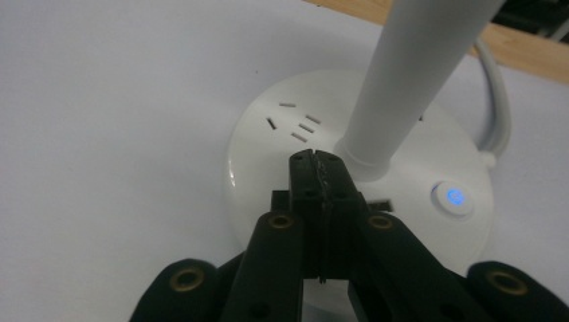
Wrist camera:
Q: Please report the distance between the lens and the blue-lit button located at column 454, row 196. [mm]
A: 119 mm
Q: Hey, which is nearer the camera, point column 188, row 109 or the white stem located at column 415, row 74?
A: The white stem located at column 415, row 74
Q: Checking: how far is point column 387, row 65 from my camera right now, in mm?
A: 81 mm
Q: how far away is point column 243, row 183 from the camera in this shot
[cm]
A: 11.8 cm
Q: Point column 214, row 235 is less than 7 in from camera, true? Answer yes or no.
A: Yes
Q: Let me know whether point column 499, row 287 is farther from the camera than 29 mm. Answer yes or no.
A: Yes
